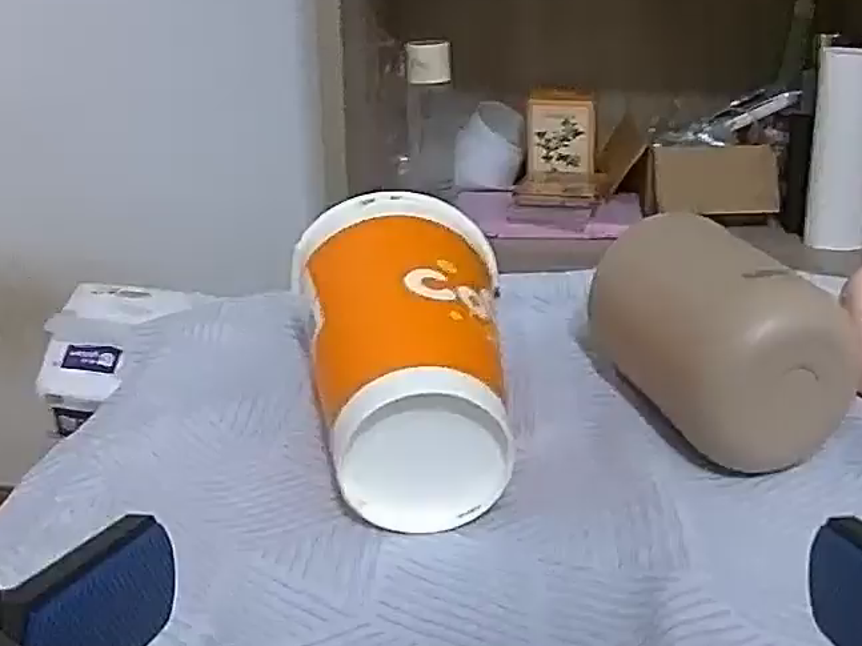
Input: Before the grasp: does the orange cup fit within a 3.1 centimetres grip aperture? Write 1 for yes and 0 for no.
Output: 0
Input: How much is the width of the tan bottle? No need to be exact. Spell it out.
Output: Seven centimetres.
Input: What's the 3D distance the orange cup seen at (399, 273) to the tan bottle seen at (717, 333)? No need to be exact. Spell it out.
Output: Twelve centimetres.
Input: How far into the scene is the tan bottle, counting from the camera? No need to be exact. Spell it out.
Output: Thirty-four centimetres.
